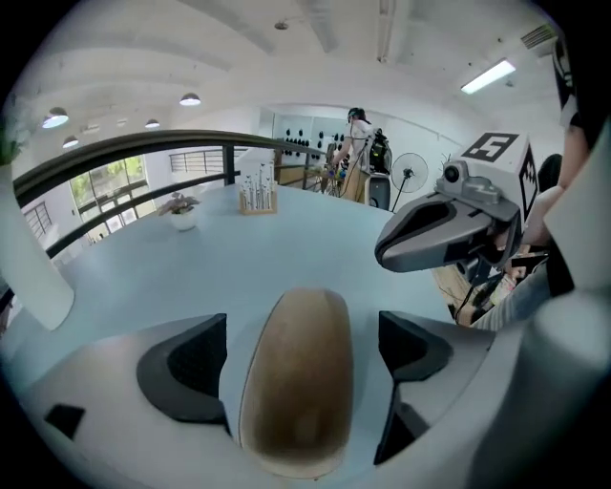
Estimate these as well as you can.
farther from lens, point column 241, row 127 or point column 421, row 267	point column 241, row 127
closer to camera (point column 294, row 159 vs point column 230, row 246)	point column 230, row 246
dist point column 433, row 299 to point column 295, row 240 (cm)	30
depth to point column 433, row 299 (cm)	21
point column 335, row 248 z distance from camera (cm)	30
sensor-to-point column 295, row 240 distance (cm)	31
